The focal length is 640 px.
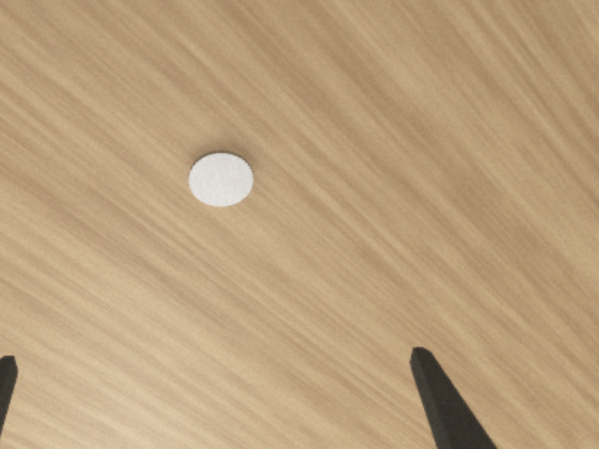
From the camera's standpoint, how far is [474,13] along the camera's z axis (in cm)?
20.2

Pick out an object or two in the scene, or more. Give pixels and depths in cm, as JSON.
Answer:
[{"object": "coin", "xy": [220, 178], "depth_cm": 22.6}]

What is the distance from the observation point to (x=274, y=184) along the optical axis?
9.19 inches

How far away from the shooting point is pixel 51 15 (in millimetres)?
183

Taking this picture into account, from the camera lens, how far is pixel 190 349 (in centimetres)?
28.4

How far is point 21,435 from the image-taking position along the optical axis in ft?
1.020

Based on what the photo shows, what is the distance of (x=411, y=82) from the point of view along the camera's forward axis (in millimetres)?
214

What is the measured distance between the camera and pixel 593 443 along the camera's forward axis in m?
0.359

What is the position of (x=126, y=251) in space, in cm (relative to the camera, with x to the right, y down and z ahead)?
(-6.8, 1.1, 24.5)

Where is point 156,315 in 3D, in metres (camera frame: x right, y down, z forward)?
(-0.061, 0.039, 0.269)

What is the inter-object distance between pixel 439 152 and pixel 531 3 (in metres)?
0.056

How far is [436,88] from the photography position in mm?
217
